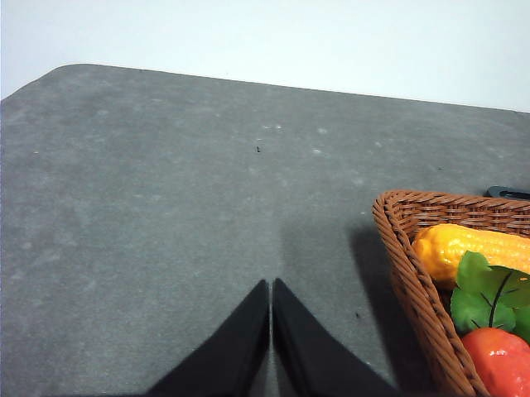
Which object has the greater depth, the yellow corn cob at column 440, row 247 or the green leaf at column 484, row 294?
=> the yellow corn cob
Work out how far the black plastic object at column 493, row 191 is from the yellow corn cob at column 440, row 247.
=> about 24.2 cm
